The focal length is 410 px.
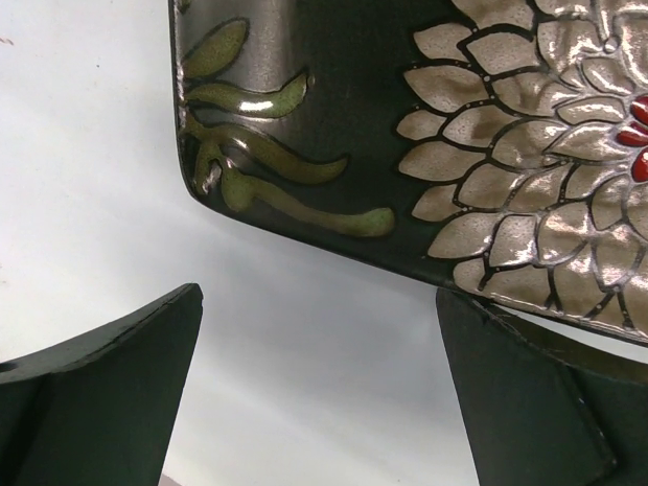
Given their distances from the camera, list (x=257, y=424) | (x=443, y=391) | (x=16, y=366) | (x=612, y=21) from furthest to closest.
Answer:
(x=257, y=424), (x=443, y=391), (x=612, y=21), (x=16, y=366)

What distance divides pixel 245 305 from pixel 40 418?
0.387ft

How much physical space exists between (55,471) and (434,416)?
0.14 metres

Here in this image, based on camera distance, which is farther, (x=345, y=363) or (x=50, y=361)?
(x=345, y=363)

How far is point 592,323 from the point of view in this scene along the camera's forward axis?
114 mm

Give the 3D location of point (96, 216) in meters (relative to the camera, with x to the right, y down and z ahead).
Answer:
(-0.107, -0.013, 0.195)

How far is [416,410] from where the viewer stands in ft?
0.58

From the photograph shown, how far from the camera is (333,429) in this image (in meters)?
0.20

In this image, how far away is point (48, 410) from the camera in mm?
70

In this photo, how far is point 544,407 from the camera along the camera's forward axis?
3.17 inches

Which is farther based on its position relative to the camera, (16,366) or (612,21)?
(612,21)

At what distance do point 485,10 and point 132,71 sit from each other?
12.5cm

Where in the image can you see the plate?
[425, 128]

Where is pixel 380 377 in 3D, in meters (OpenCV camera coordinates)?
(0.024, 0.056, 0.175)

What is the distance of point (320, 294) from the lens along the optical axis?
0.17m

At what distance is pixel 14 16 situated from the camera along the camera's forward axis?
0.16 m

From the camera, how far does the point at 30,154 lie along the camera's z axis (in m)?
0.19
